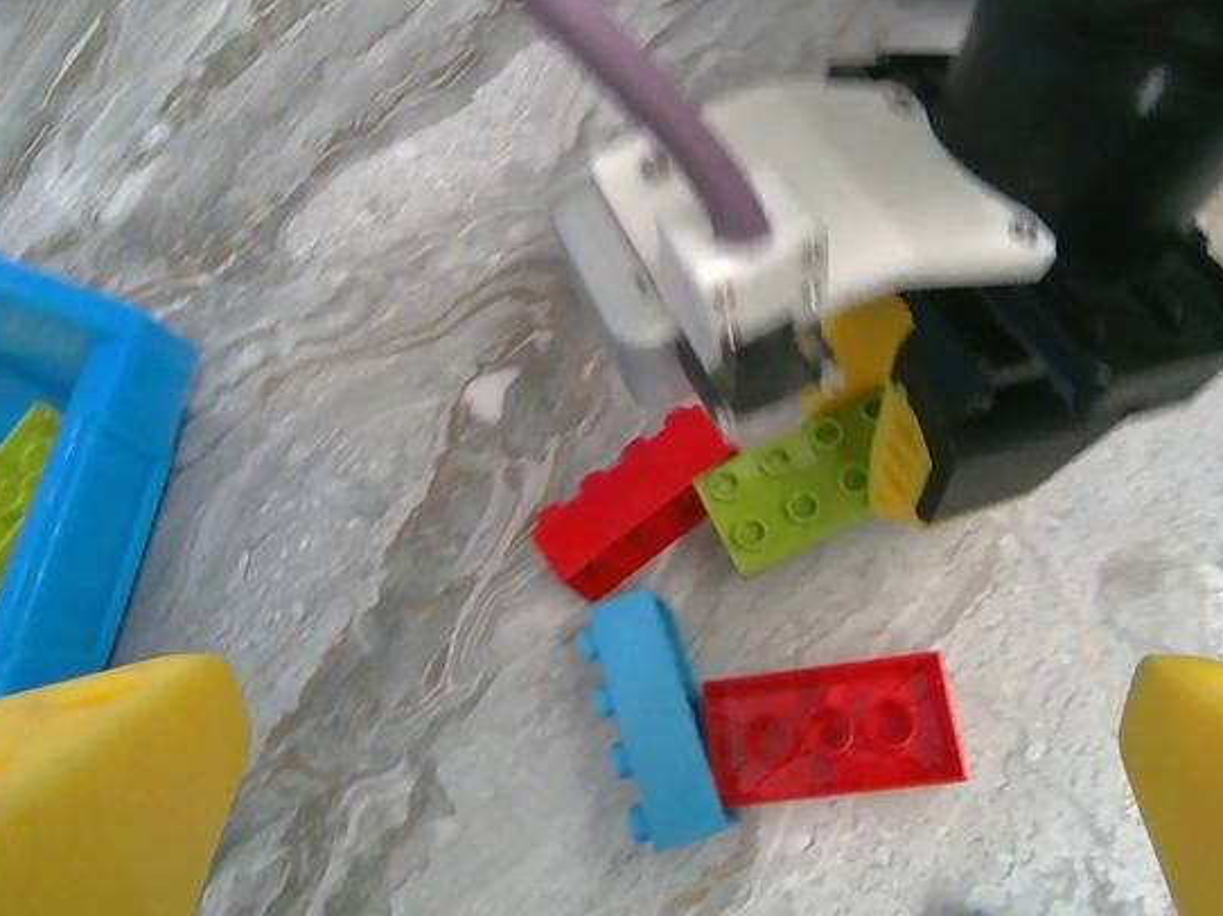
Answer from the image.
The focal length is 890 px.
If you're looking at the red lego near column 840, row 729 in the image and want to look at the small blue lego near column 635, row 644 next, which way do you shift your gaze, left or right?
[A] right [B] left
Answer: [B] left
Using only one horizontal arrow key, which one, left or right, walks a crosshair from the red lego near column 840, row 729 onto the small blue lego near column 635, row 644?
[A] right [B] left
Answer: [B] left
